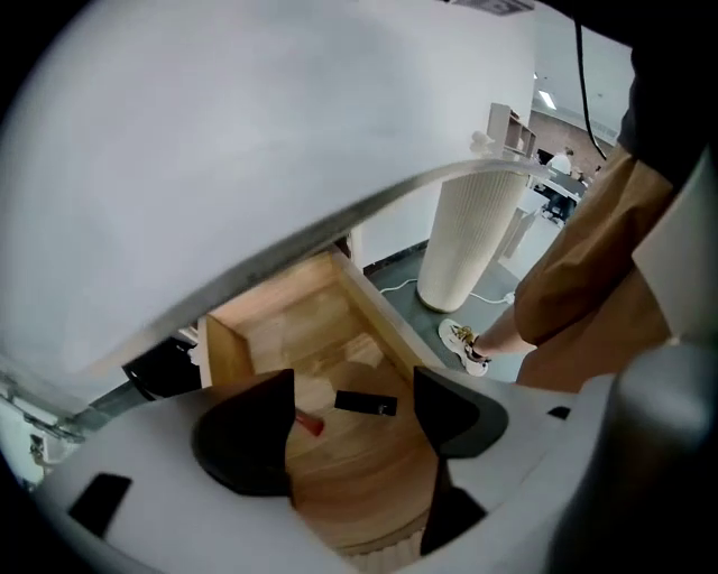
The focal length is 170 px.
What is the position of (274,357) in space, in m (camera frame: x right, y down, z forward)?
(-0.126, 0.109, 0.239)

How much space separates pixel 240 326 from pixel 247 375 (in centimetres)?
7.8

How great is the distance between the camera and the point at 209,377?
0.138 meters

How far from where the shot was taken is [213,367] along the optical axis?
15.2 cm

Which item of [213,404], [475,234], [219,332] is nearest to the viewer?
[213,404]

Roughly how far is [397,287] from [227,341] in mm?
778

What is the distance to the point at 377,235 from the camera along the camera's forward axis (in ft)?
2.669

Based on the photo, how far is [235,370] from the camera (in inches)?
7.45

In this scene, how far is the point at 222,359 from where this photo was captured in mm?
177

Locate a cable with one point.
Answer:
(397, 288)

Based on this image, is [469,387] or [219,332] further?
[219,332]

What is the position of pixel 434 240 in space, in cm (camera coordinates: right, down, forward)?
(28.5, -16.9, 56.0)

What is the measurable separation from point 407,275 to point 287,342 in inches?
30.85

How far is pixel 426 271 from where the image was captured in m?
0.678

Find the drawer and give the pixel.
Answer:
(370,302)

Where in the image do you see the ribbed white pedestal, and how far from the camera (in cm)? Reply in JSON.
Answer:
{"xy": [471, 235], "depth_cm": 42.7}

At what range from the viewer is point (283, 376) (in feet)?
0.242

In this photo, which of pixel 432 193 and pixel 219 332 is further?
pixel 432 193

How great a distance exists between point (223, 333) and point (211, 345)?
0.043 metres

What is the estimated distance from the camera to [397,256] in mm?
982
